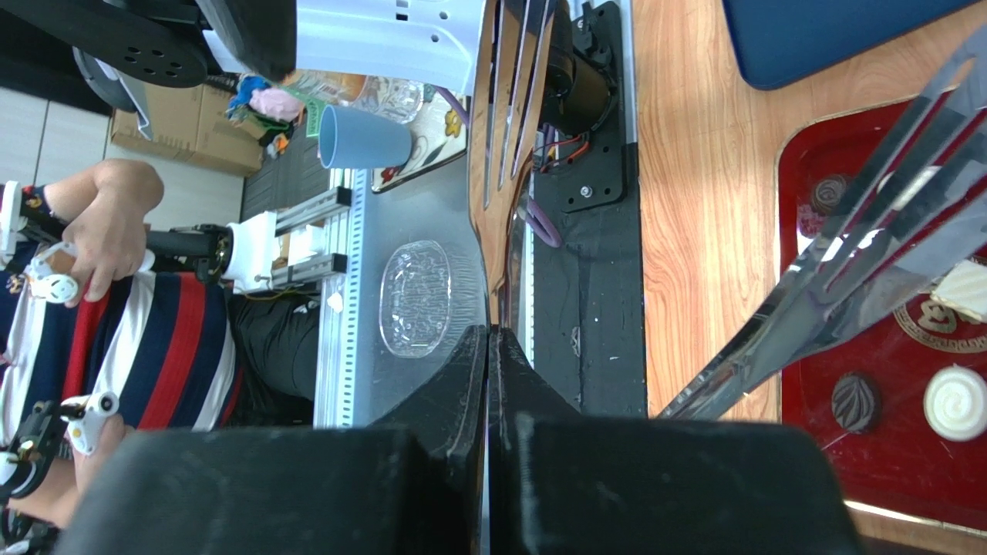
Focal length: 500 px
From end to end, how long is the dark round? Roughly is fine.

36 millimetres.

